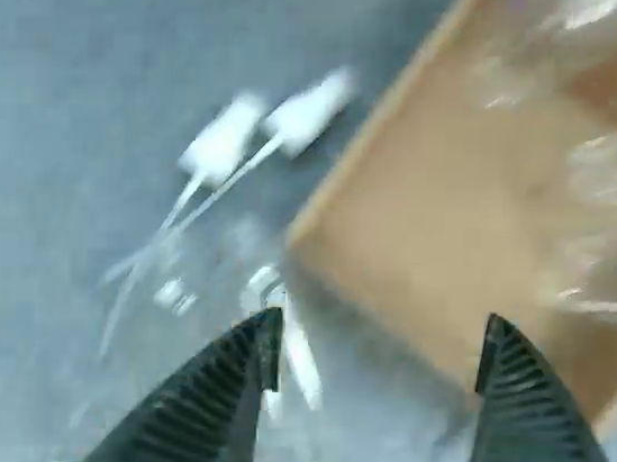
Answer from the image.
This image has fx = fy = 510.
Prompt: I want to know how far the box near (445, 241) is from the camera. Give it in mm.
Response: 240 millimeters.

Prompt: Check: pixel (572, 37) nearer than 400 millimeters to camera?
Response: Yes.

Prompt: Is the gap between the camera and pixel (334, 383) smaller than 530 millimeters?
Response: Yes.

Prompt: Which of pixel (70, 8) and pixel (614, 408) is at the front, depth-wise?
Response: Pixel (614, 408).

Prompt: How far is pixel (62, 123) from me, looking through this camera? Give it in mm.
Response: 249 millimeters.

